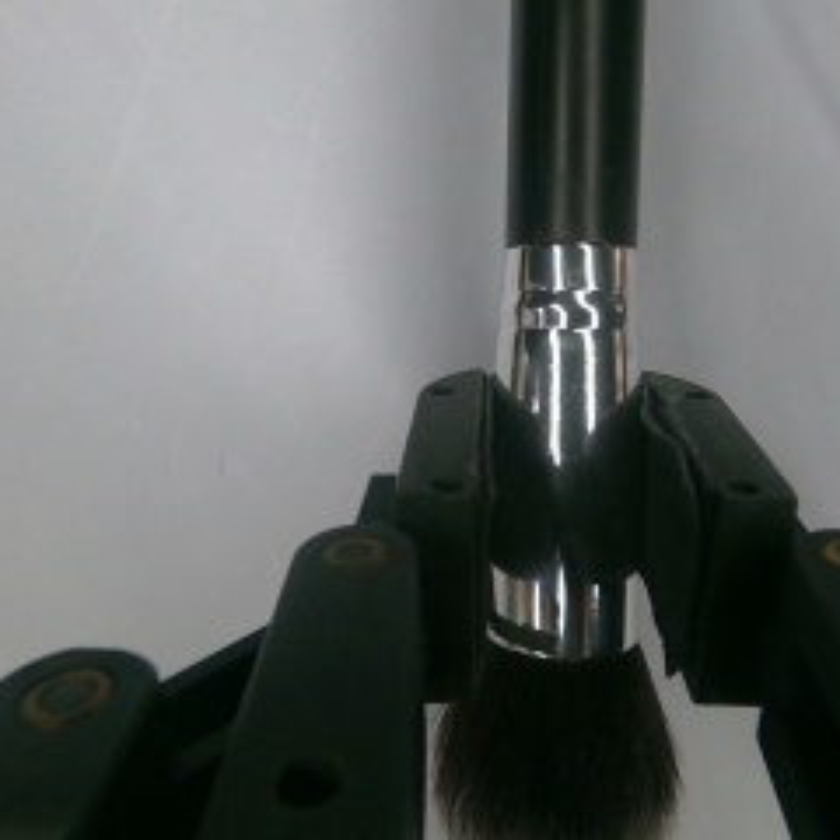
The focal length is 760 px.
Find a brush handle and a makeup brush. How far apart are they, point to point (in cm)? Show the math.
Brush handle: pixel (579, 36), depth ≈ 7.7 cm
Makeup brush: pixel (558, 768), depth ≈ 8.4 cm
Offset in the image plane ≈ 7.8 cm
Depth offset = 8.4 - 7.7 = 0.7 cm
Total distance = sqrt(offset in the image plane^2 + depth offset^2) = sqrt(7.8^2 + 0.7^2) = 7.8 cm
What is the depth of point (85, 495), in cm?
13.1
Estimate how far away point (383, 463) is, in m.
0.132
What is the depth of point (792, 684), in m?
0.067
